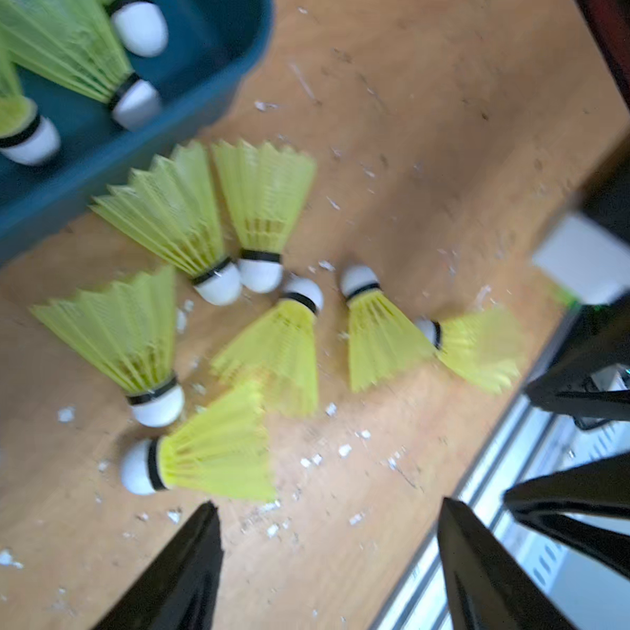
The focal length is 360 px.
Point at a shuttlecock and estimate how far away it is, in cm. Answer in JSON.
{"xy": [117, 325], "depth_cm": 16.9}
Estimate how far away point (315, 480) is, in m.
0.246
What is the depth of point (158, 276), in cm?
18.0
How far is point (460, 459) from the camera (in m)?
0.300
